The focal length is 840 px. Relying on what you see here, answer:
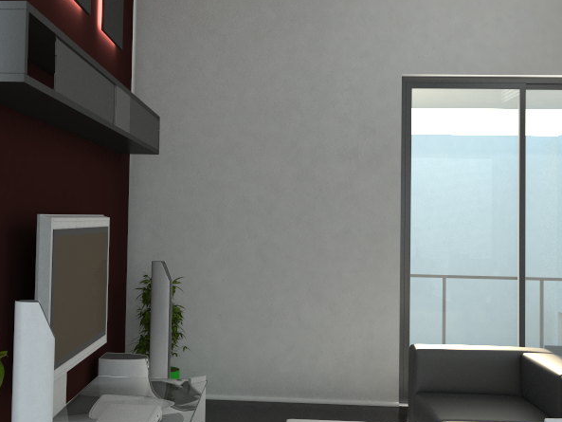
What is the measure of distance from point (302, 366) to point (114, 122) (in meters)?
3.06

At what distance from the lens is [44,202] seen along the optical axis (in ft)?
14.4

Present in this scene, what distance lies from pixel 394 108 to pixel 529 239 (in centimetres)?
154

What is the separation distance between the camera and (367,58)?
23.0 ft

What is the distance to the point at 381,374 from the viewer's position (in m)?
6.99

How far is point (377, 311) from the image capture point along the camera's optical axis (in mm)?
6991

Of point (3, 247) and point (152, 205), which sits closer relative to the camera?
point (3, 247)

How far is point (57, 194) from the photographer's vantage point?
15.3 ft

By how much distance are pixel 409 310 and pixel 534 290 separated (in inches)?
40.5

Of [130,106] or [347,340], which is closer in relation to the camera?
[130,106]

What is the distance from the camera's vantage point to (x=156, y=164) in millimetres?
6982

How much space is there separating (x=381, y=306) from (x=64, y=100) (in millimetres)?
4032

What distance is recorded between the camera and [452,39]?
276 inches

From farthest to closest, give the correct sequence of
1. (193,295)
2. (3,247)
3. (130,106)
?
(193,295), (130,106), (3,247)

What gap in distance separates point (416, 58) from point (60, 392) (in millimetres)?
4066

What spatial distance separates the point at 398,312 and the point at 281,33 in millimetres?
2491

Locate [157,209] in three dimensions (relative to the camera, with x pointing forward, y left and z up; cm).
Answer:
(698, 103, 2)

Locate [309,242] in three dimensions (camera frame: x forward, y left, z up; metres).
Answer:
(6.99, -0.23, -0.26)

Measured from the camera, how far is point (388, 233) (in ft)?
22.9

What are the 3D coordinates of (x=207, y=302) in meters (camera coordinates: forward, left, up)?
(6.98, 0.61, -0.76)

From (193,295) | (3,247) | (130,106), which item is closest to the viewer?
(3,247)

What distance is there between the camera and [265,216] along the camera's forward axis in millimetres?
6987
